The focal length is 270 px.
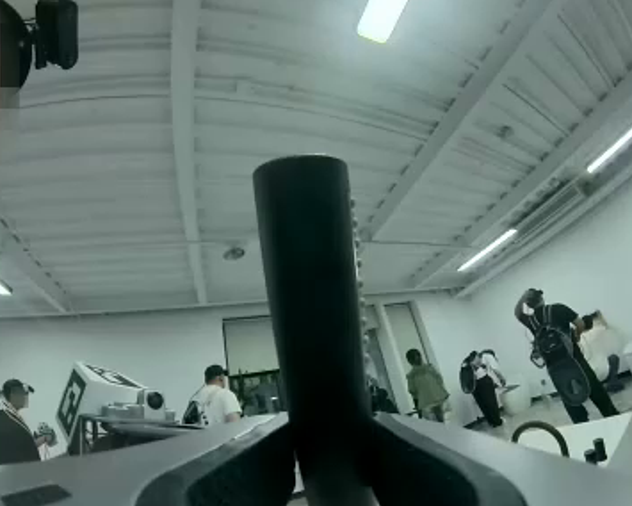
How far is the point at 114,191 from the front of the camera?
6.230ft

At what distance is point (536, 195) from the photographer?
9.908 ft

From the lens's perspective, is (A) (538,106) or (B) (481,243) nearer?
(A) (538,106)

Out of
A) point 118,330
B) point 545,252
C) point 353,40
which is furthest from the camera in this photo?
point 545,252

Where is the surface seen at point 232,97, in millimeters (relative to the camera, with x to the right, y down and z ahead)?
(-529, -981, 1575)

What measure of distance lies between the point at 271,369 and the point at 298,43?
358.6 centimetres

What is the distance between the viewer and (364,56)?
4.904 feet

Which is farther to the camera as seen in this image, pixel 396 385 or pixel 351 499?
pixel 396 385

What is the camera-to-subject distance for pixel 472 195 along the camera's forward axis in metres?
2.88

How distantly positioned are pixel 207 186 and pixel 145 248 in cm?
105.4

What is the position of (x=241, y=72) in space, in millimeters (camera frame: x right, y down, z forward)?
(-452, -1079, 1459)

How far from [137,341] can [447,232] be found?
174.64 inches

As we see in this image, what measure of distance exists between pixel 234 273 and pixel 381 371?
108.10 inches

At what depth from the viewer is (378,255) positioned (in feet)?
12.15

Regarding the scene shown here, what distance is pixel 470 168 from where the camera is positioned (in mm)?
2505

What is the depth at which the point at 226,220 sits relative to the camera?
8.243 feet

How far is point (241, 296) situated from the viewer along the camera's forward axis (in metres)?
3.75

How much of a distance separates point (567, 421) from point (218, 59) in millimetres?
4704

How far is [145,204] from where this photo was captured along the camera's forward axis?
6.872 ft

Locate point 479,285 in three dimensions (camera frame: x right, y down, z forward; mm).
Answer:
(3269, 606, 4790)

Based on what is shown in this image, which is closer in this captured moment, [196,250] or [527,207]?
[196,250]

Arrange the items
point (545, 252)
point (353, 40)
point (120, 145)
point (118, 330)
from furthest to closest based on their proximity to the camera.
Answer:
point (545, 252) → point (118, 330) → point (120, 145) → point (353, 40)

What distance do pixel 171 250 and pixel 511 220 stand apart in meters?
4.46
